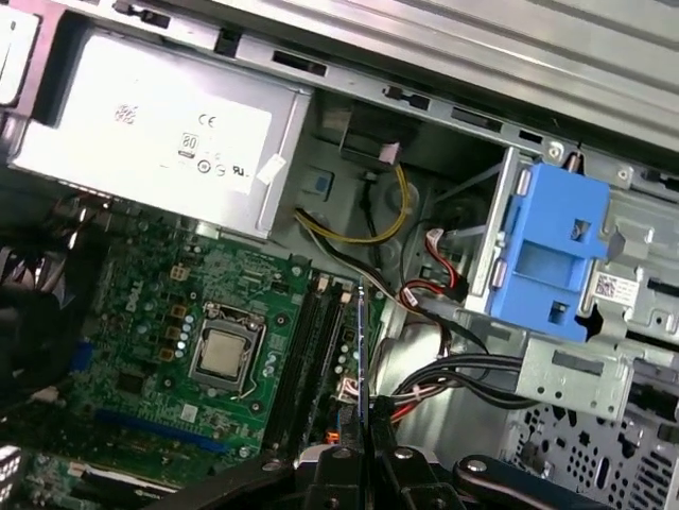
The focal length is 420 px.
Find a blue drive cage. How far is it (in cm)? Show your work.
Pixel: (553, 223)
Endpoints: (533, 329), (570, 173)
Size in the image = sqrt((570 - 533)^2 + (329 - 173)^2) = 160 px
Real size ≈ 8.0 cm
Depth = focal length * real size / size in the image = 420 * 8.0 / 160 = 21.0 cm
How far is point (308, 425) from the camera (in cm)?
34.4
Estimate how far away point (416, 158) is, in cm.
32.3
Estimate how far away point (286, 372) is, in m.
0.34
